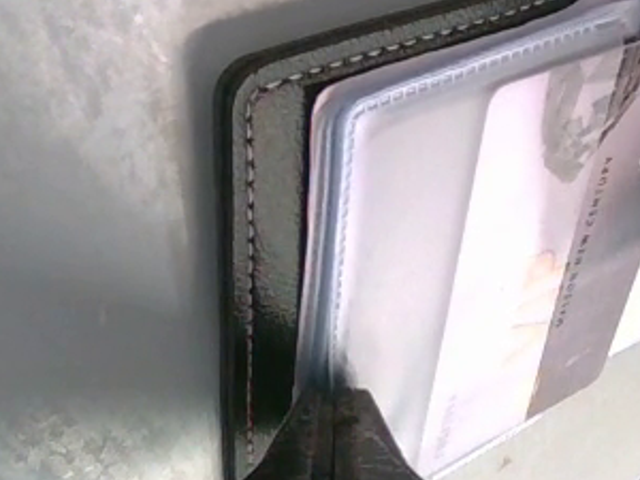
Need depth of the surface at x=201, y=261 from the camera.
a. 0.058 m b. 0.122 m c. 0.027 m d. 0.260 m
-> b
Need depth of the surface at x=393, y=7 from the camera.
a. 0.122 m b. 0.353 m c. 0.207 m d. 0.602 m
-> a
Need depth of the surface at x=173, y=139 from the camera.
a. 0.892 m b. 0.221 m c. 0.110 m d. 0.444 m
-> c
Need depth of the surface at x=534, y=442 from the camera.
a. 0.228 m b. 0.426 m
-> a
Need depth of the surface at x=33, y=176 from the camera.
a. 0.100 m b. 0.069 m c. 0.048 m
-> a
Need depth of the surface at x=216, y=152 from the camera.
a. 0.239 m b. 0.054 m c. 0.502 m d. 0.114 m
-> d
